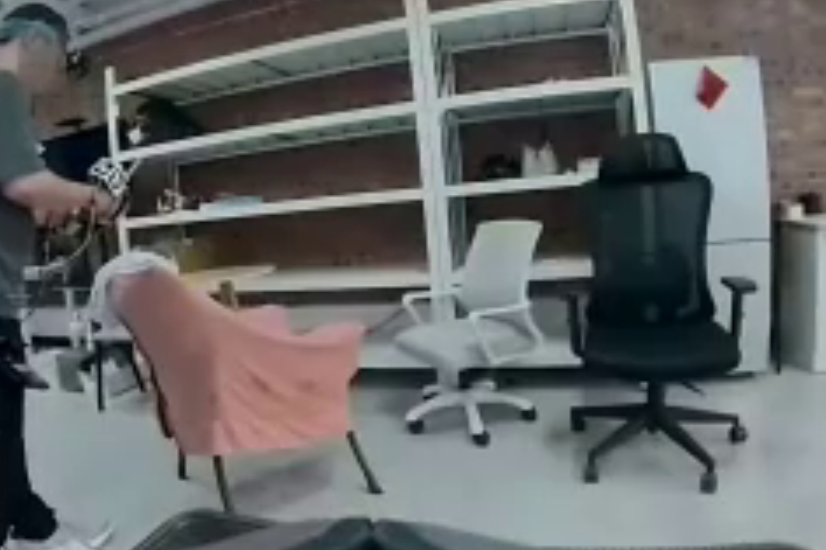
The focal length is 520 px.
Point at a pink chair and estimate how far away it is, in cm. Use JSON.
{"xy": [253, 355], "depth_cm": 130.4}
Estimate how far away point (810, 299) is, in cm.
198.5
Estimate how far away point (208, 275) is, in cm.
242.9
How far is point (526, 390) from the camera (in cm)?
232.6
